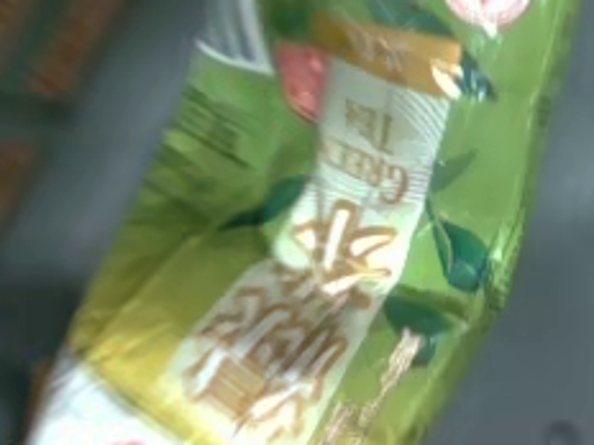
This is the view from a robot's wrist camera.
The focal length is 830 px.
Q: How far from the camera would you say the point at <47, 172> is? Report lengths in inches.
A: 6.9 inches
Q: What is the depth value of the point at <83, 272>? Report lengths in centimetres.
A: 18.3 centimetres
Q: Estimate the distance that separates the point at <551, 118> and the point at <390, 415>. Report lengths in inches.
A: 2.5 inches
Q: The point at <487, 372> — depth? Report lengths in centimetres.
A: 16.3 centimetres
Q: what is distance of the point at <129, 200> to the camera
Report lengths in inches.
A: 7.0 inches
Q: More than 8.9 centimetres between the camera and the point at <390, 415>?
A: yep
